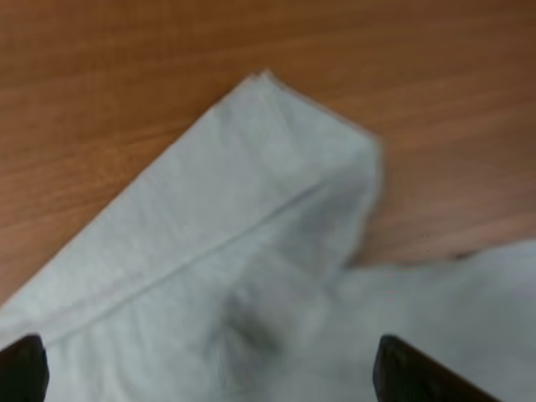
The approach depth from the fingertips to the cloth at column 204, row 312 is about 9.1 centimeters.
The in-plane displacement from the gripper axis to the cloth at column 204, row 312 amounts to 0.4 centimeters left and 6.3 centimeters down.
